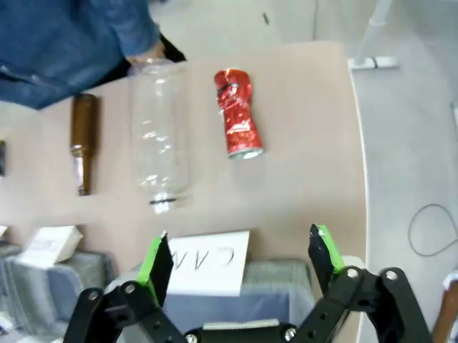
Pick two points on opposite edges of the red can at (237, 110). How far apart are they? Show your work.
True span ≈ 13.7 cm
Edge pixels: (230, 68), (246, 159)
Apparent span = √((246 - 230)² + (159 - 68)²) = 92 px
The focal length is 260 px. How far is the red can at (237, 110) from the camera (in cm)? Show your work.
Distance = focal length × true span / apparent span = 260 × 13.7 / 92 = 38.7 cm
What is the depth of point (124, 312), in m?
0.085
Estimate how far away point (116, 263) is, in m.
0.410
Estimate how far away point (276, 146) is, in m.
0.369
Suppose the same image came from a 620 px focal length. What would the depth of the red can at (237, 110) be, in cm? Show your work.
Distance = focal length × true span / apparent span = 620 × 13.7 / 92 = 92.3 cm
